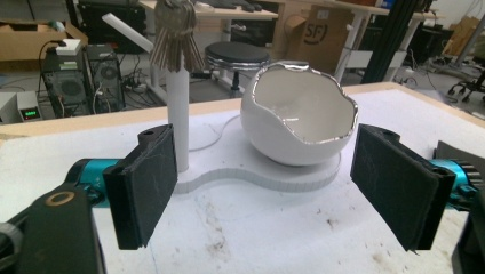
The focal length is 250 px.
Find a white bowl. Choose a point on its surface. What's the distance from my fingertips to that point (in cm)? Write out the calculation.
Where the fingertips would meet: pixel (263, 153), depth: about 11.4 cm
White bowl: pixel (299, 111), depth: about 35.1 cm
Ahead = object depth - fingertip depth = 35.1 - 11.4 = 23.7 cm
Right of the fingertips: about 7.0 cm
Down from the fingertips: about -4.4 cm
Straight-line distance = sqrt(ahead^2 + right^2 + down^2) = sqrt(23.7^2 + 7.0^2 + (-4.4)^2) = 25.1 cm
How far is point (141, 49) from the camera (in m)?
2.521
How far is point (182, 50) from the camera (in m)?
0.195
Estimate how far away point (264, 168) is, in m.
0.295
